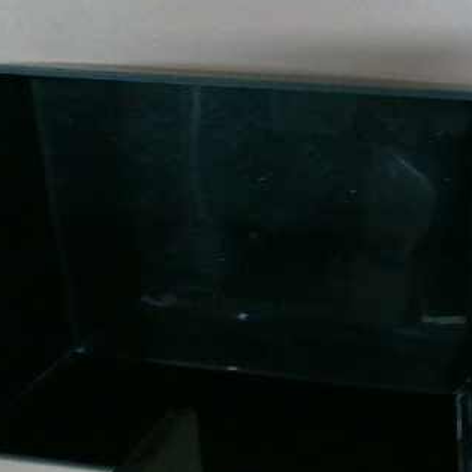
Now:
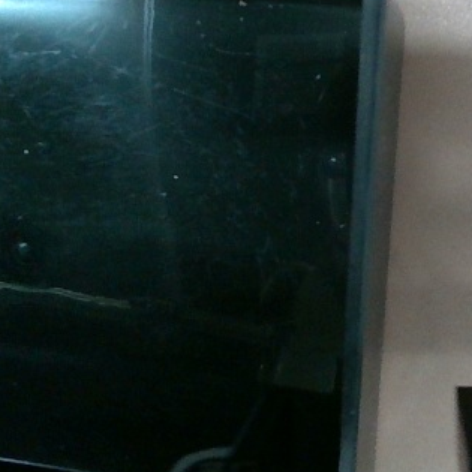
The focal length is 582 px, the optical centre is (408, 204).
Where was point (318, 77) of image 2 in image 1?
[448, 131]
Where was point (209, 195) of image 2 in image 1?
[382, 197]
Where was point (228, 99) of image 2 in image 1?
[396, 144]
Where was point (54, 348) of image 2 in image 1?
[282, 291]
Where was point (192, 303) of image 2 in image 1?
[369, 260]
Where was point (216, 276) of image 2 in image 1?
[384, 244]
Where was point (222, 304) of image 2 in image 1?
[387, 260]
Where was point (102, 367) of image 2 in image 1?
[311, 301]
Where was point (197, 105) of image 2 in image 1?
[378, 148]
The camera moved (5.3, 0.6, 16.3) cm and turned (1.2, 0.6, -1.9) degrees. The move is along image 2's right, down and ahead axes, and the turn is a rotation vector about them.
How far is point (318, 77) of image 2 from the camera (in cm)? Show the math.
In image 1: (448, 131)
Lens distortion: small
Without the rotation = (448, 131) rotated by (-1.2, -0.6, 1.9) degrees = (444, 145)
Parallax in x = 444 − 318 = 126 px
Pixels from centre = 444 − 408 = 36 px
Depth = (focal length × move right − pixels from centre × move ahead) ÷ parallax = (582 × 5.3 − 36 × 16.3) ÷ 126 = (3084.6 − 586.8) ÷ 126 = 2497.8 ÷ 126 = 19.8 cm
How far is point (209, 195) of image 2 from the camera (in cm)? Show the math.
In image 1: (382, 197)
Lens distortion: small
Without the rotation = (382, 197) rotated by (-1.2, -0.6, 1.9) degrees = (376, 208)
Parallax in x = 376 − 209 = 167 px
Pixels from centre = 376 − 408 = -32 px
Depth = (focal length × move right − pixels from centre × move ahead) ÷ parallax = (582 × 5.3 − (-32) × 16.3) ÷ 167 = (3084.6 − (-521.6)) ÷ 167 = 3606.2 ÷ 167 = 21.6 cm
